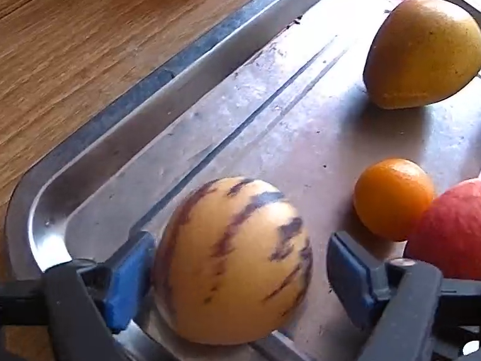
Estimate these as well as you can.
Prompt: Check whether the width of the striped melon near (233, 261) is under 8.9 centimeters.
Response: Yes.

